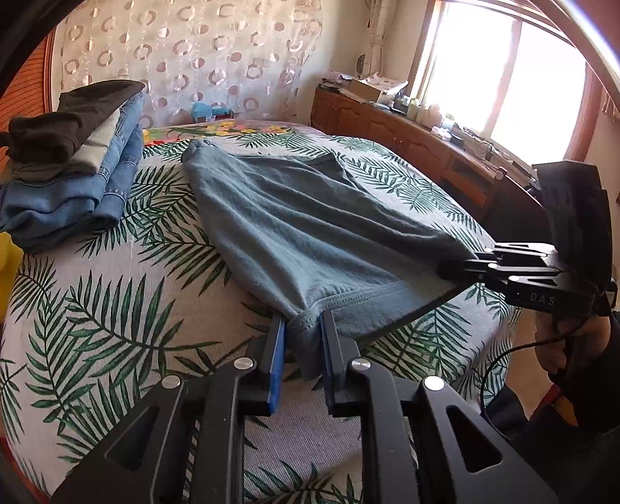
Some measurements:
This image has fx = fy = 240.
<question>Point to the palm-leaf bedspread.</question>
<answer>x=116, y=310</answer>
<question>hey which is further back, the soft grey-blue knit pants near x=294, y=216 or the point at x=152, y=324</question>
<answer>It would be the soft grey-blue knit pants near x=294, y=216.</answer>
